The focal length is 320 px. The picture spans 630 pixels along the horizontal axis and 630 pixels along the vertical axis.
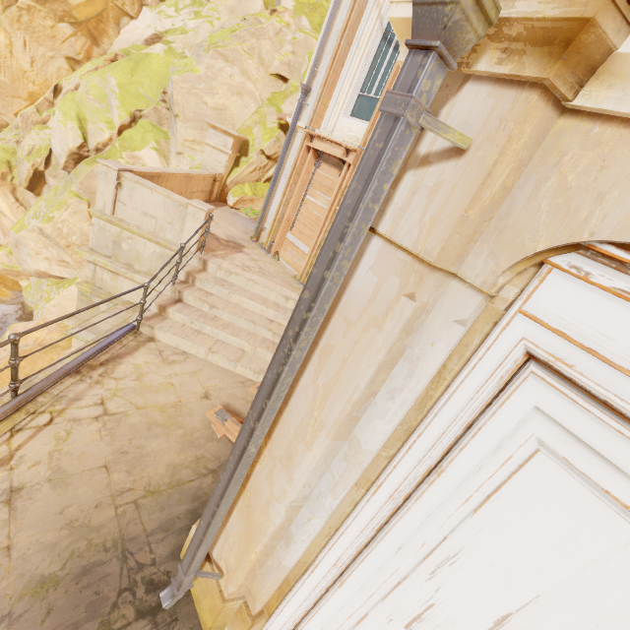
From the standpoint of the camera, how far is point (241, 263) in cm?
825

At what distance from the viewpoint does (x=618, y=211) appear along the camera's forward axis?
109 centimetres

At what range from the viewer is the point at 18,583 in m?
2.70

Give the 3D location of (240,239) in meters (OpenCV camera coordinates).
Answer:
(-2.34, -2.37, 9.93)

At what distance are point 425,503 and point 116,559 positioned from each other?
3.18 meters

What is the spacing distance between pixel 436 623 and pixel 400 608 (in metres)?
0.24

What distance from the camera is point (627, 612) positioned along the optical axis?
4.01ft

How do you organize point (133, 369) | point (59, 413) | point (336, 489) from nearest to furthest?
1. point (336, 489)
2. point (59, 413)
3. point (133, 369)

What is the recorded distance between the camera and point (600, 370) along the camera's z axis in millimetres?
1182

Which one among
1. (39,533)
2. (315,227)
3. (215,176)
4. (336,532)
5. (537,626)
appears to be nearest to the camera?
(537,626)

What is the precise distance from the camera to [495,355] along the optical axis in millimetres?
1438

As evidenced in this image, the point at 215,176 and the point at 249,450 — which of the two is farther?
the point at 215,176

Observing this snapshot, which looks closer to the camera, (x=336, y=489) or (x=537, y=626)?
(x=537, y=626)

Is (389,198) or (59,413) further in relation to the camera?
(59,413)

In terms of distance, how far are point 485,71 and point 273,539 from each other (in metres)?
3.04

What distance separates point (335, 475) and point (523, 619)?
1078mm

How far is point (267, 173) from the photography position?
43.7 ft

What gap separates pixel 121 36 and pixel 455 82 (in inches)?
787

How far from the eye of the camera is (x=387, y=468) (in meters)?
1.85

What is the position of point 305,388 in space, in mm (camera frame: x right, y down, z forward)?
(-59, 465, 1997)

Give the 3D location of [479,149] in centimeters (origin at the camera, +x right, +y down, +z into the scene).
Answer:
(66, -67, 127)

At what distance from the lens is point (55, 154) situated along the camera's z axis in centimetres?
1360

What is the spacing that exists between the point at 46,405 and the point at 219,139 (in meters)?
11.0
